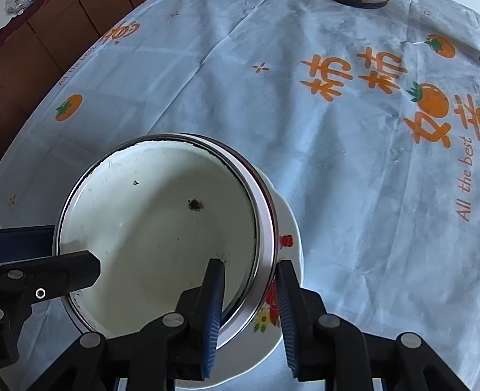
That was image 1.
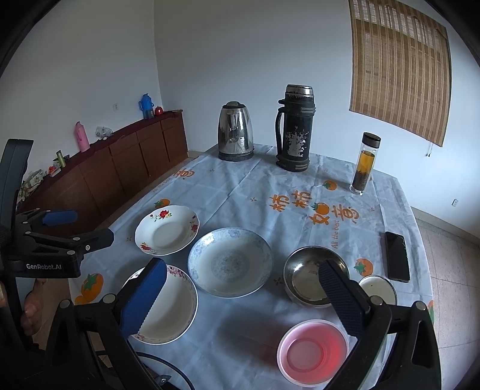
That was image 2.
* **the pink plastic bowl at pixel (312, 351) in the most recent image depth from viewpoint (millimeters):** 229
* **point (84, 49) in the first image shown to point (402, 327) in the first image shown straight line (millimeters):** 2268
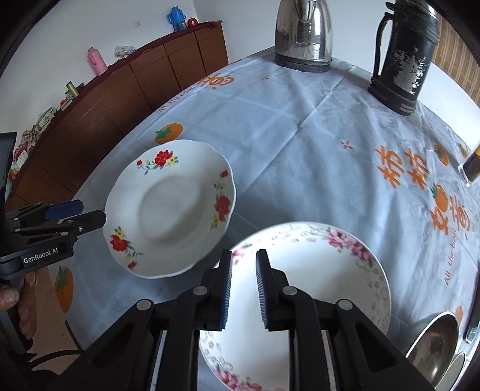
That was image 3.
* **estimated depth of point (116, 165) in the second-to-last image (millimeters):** 1675
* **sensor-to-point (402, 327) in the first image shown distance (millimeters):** 171
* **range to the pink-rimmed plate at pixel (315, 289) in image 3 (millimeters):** 157
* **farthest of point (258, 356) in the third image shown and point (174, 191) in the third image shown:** point (174, 191) in the third image shown
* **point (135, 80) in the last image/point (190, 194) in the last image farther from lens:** point (135, 80) in the last image
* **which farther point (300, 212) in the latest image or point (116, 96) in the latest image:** point (116, 96) in the latest image
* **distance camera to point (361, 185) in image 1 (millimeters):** 226
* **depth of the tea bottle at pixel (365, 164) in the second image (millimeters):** 505
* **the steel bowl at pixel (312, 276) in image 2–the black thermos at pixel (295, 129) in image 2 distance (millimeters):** 489
